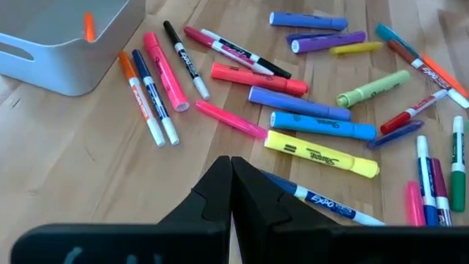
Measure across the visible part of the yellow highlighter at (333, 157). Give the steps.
Actual span ~ 12.0 cm
Endpoints: (266, 138), (378, 171)
Span in the image = sqrt((378 - 266)**2 + (171 - 138)**2) = 117 px
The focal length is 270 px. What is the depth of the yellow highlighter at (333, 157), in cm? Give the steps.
Distance = focal length * actual span / span in the image = 270 * 12.0 / 117 = 27.7 cm
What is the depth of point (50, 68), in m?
0.26
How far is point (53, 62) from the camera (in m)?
0.25
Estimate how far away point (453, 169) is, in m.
0.30
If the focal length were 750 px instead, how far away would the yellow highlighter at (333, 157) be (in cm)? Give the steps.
Distance = focal length * actual span / span in the image = 750 * 12.0 / 117 = 76.9 cm
